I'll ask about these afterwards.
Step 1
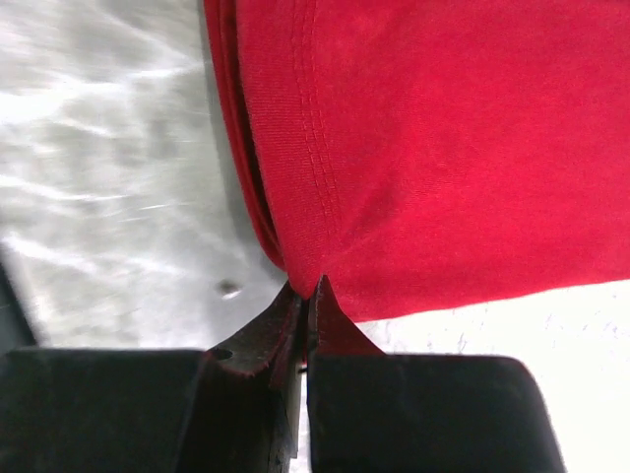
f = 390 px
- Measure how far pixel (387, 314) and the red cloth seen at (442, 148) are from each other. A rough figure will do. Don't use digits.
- eighty-two millimetres
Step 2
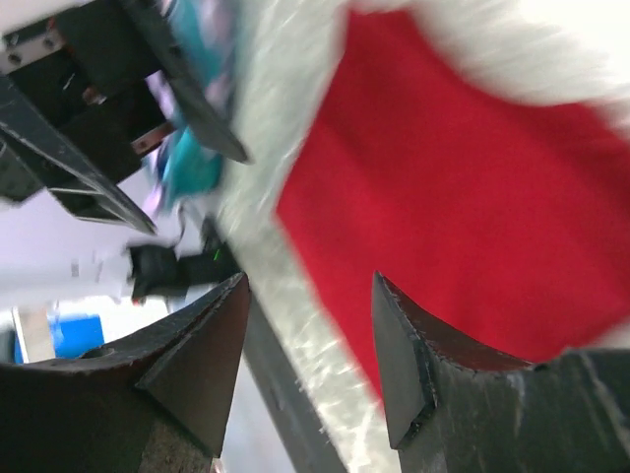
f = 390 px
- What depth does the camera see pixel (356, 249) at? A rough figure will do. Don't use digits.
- three hundred six millimetres
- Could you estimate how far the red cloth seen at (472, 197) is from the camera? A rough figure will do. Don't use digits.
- two hundred nineteen millimetres
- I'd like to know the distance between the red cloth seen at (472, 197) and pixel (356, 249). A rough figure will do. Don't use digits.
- one hundred ten millimetres
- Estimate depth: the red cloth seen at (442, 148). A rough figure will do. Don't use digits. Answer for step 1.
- one hundred fifty-one millimetres
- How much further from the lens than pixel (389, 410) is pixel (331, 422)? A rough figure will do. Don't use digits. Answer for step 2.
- three hundred eight millimetres
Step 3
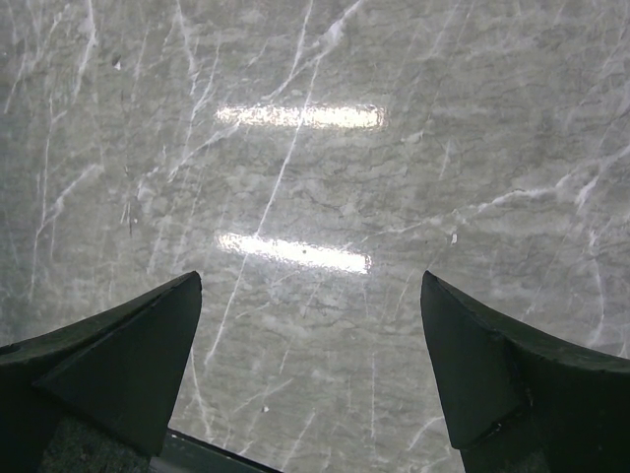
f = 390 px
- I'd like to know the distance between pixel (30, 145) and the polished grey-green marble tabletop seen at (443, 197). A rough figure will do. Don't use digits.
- four hundred eighty millimetres
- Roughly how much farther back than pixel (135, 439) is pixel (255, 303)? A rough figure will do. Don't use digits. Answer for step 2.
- four hundred eighty-nine millimetres
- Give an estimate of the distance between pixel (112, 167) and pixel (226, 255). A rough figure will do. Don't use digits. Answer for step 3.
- one hundred sixty-six millimetres
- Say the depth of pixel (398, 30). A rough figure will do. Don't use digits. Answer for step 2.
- two hundred sixty-four millimetres
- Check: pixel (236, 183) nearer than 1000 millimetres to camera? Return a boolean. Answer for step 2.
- true
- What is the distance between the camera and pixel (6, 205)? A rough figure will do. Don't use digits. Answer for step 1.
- one hundred twenty-one millimetres
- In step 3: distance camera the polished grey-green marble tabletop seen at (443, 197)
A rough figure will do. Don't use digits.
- two hundred ninety-six millimetres
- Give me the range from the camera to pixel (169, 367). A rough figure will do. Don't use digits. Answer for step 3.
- one hundred twenty millimetres
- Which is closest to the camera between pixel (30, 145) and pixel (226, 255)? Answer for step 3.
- pixel (226, 255)
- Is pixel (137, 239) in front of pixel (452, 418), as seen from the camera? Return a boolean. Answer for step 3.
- false
